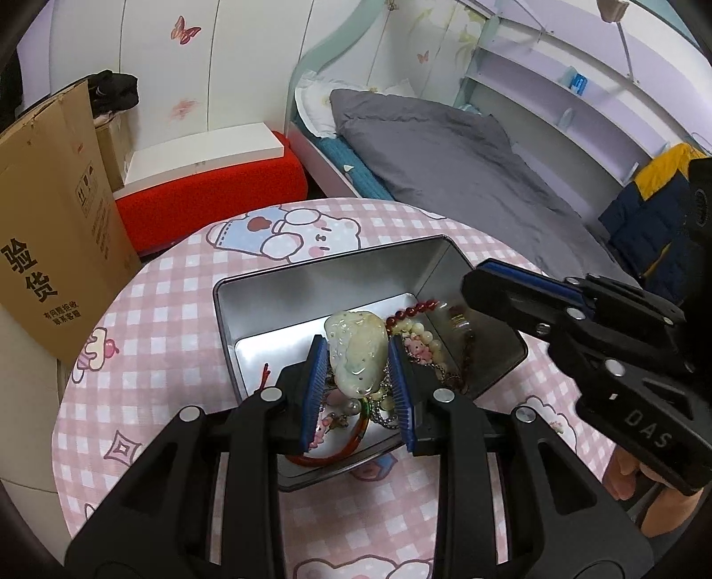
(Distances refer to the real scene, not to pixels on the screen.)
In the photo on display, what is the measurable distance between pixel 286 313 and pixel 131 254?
952 millimetres

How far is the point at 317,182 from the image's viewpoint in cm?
103.9

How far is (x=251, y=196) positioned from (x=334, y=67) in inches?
28.96

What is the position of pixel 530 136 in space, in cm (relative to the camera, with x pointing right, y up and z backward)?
(101.8, 81.5, -124.8)

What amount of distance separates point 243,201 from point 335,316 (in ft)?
3.26

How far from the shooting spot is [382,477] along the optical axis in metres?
0.13

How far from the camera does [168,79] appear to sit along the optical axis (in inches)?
26.83

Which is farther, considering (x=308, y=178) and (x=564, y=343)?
(x=308, y=178)

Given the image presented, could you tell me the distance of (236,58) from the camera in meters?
0.78

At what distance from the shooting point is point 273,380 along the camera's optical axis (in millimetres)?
153

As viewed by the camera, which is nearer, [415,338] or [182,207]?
[415,338]

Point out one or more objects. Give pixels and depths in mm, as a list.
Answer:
- shiny tin [311,290]: 153 mm
- round table [178,339]: 152 mm
- pale green stone [356,352]: 118 mm
- red beads [411,310]: 201 mm

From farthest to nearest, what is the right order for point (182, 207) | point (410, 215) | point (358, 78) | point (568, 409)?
point (358, 78) > point (182, 207) > point (410, 215) > point (568, 409)

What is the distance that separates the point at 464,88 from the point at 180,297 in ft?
6.43

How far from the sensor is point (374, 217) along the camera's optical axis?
268 mm

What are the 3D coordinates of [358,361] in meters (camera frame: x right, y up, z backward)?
(0.000, -0.037, -0.116)

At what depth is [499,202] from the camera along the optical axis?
80.8 centimetres

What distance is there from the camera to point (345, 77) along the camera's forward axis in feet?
3.59
